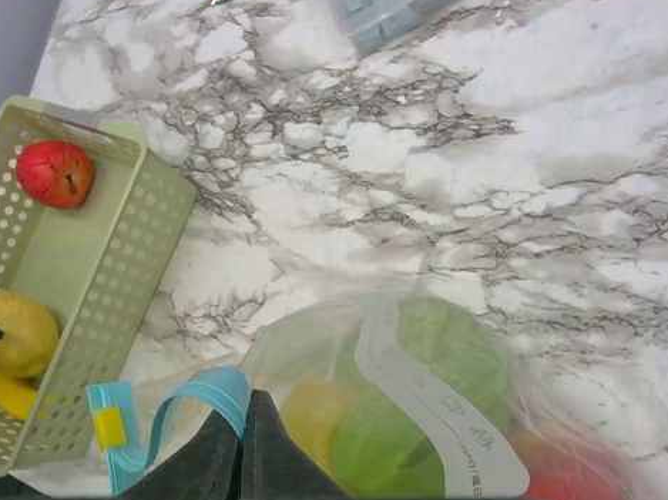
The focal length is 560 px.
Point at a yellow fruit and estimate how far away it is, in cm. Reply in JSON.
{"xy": [13, 395], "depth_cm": 51.1}
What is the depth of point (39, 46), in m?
0.70
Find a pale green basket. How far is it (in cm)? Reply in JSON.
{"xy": [114, 248], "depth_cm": 44.0}
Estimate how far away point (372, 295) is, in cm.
40.3
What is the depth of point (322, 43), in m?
0.47
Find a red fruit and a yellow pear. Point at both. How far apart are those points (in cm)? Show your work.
Red fruit: at (54, 170), depth ≈ 52.3 cm
Yellow pear: at (22, 355), depth ≈ 49.5 cm
Offset across the image ≈ 17.4 cm
Depth offset = 52.3 - 49.5 = 2.8 cm
Total distance = √(offset across the image² + depth offset²) = √(17.4² + 2.8²) = 17.6 cm
